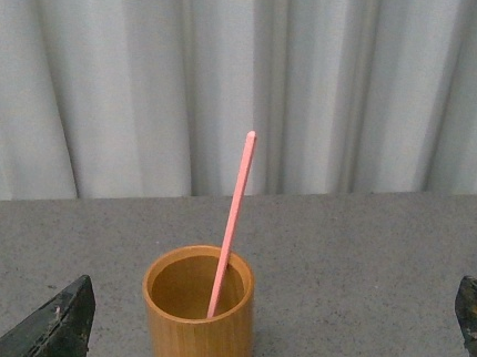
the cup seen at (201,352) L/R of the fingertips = Left.
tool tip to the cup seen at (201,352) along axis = 129 millimetres.
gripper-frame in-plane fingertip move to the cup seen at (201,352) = Left: 28 millimetres, down: 178 millimetres.
